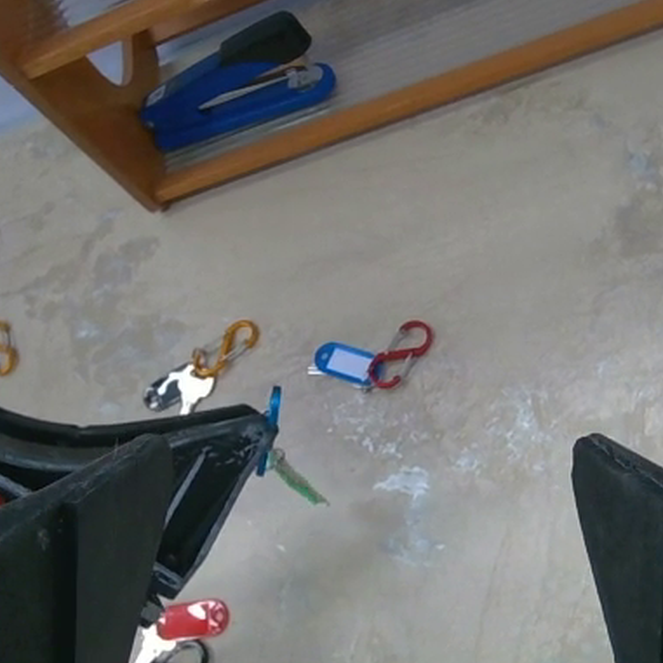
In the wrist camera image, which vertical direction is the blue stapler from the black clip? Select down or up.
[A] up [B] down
[A]
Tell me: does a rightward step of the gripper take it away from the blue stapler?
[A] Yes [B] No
[A]
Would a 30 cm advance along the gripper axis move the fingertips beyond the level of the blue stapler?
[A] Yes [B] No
[B]
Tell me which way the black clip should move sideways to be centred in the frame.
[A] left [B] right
[B]
